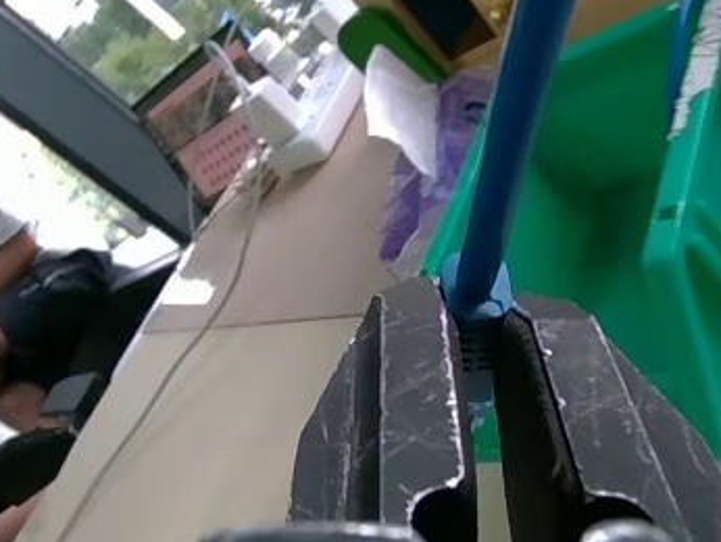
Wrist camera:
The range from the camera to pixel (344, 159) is 74.2 cm.
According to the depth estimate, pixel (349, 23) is 51.1 cm from the camera.
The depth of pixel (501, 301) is 9.1 cm.
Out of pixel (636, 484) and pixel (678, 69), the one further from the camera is pixel (678, 69).
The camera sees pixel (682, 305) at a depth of 25.2 cm.
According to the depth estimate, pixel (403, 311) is 8.5 cm from the camera.
